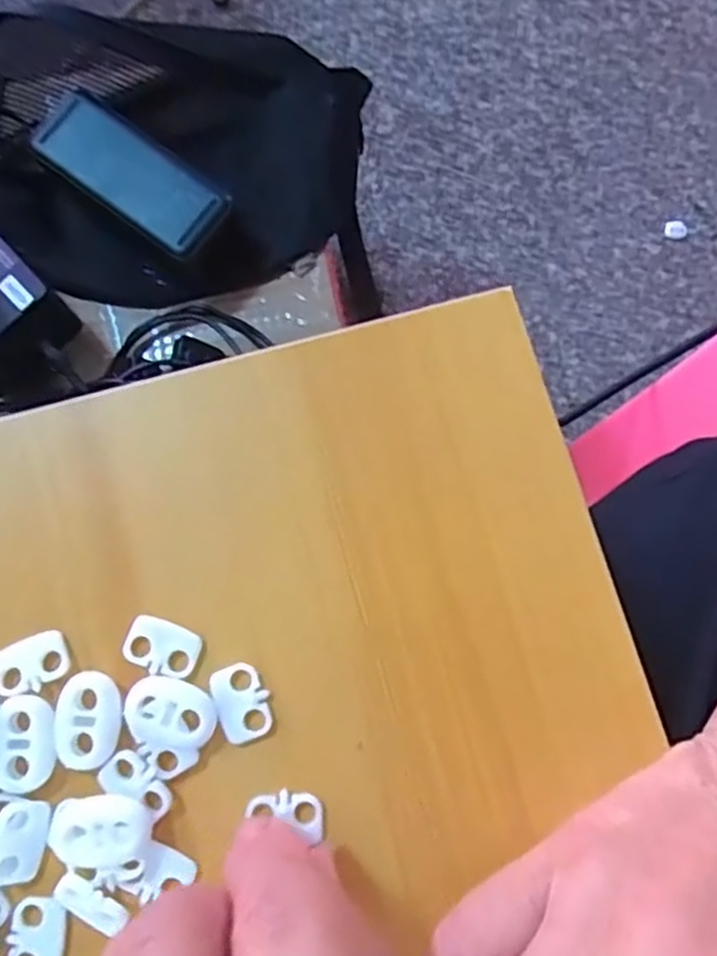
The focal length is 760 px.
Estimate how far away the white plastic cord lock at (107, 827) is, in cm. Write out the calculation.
Opposite edges: (48, 833), (151, 833)
True size ≈ 2.4 cm
Apparent size = 151 - 48 = 103 px
Distance = focal length · true size / apparent size = 760 · 2.4 / 103 = 17.7 cm
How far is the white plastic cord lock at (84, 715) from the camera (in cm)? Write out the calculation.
Opposite edges: (87, 670), (87, 771)
True size ≈ 2.4 cm
Apparent size = 771 - 670 = 101 px
Distance = focal length · true size / apparent size = 760 · 2.4 / 101 = 18.1 cm
